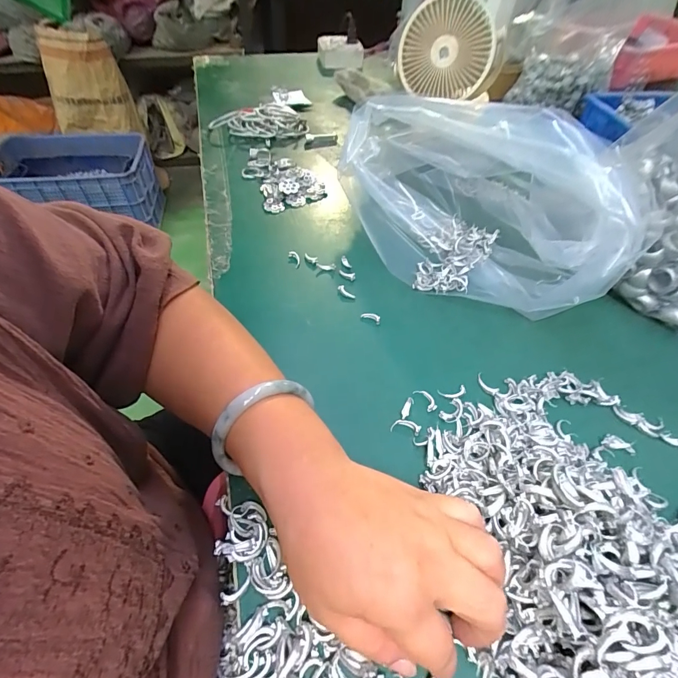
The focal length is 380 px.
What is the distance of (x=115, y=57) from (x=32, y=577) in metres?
1.691

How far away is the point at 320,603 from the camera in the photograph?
7.02 inches

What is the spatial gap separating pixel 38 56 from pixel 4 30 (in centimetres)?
11.1

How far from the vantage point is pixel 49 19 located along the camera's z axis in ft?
4.119

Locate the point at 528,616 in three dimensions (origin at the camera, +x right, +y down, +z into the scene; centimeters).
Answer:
(10.4, 15.3, 21.1)

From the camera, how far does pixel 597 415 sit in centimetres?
32.2

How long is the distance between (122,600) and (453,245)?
1.348 ft

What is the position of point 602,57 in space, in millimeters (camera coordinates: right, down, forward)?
(436, -465, 632)

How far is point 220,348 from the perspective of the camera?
25.2 cm

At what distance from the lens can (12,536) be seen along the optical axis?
142 mm

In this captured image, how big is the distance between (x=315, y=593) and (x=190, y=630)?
0.518ft

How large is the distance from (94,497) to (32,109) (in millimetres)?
1948

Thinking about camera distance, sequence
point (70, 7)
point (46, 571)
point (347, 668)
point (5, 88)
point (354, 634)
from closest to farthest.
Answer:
point (46, 571) → point (354, 634) → point (347, 668) → point (70, 7) → point (5, 88)

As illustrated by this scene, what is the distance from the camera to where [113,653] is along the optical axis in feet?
0.551

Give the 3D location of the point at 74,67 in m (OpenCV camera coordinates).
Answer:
(-0.847, -0.869, 1.223)

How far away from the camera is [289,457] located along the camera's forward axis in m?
0.202

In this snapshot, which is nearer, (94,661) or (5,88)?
(94,661)

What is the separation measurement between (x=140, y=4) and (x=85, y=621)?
5.864ft

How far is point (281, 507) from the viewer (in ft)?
0.630

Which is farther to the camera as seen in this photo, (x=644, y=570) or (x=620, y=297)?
(x=620, y=297)

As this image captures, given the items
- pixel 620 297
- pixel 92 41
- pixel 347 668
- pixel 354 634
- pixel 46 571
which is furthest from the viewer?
pixel 92 41

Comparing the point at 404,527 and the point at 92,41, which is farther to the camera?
the point at 92,41

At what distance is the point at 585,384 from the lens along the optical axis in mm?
334
